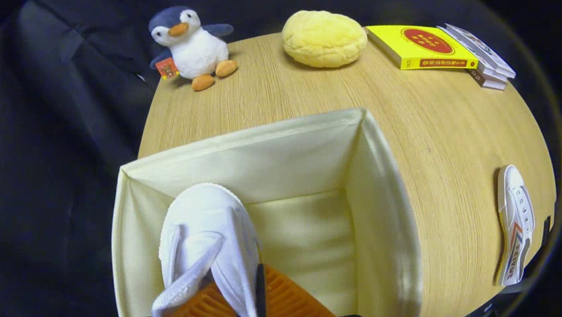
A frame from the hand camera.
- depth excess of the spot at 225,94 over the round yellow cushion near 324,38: 9.0 cm
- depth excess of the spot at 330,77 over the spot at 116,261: 25.8 cm
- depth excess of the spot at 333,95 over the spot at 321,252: 11.8 cm
